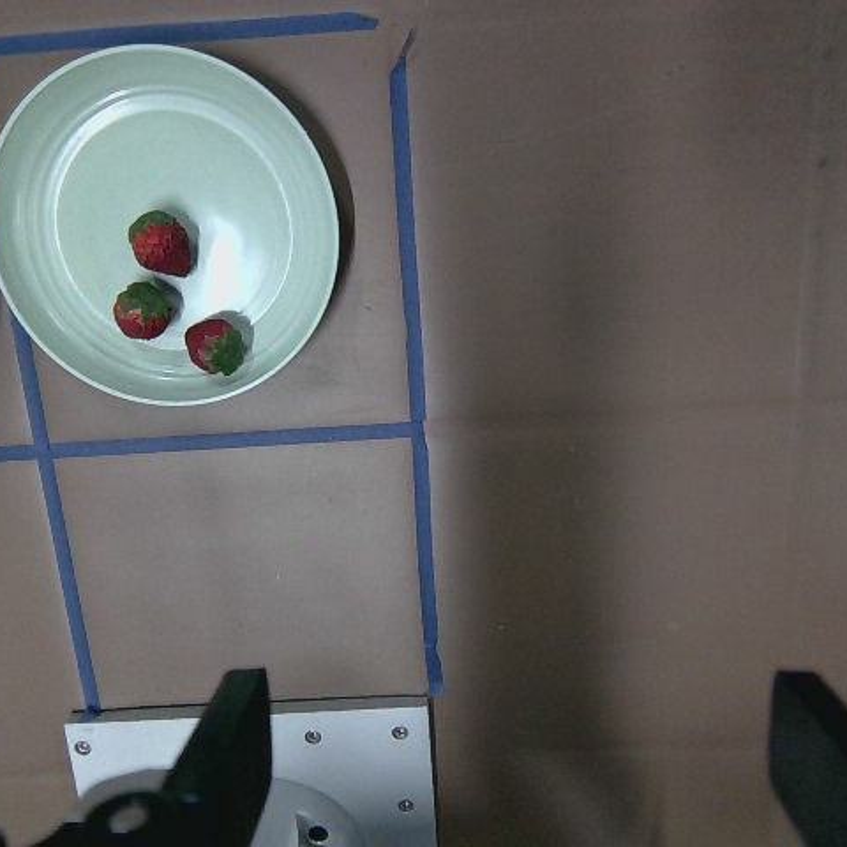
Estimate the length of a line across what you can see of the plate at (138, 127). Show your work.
Actual span: about 20.0 cm
Edge pixels: (161, 46), (161, 404)
Span in the image = 404 - 46 = 358 px
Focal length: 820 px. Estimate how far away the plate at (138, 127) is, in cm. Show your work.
Distance = focal length * actual span / span in the image = 820 * 20.0 / 358 = 45.8 cm
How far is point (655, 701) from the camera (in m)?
0.569
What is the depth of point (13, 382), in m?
0.509
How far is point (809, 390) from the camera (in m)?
0.514
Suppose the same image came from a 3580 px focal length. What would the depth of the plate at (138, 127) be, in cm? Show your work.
Distance = focal length * actual span / span in the image = 3580 * 20.0 / 358 = 200.0 cm
